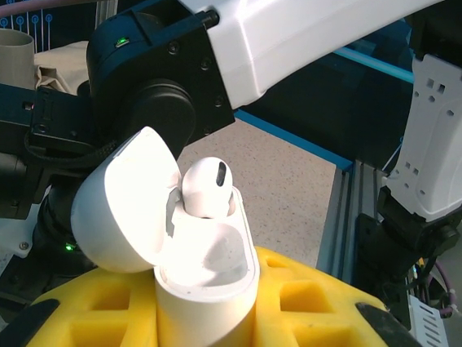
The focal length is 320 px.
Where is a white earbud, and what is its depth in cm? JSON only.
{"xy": [207, 181], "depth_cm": 8.8}
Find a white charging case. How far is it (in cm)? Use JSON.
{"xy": [131, 224], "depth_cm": 6.3}
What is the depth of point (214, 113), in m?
0.16
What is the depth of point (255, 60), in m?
0.15
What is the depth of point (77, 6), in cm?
77.6
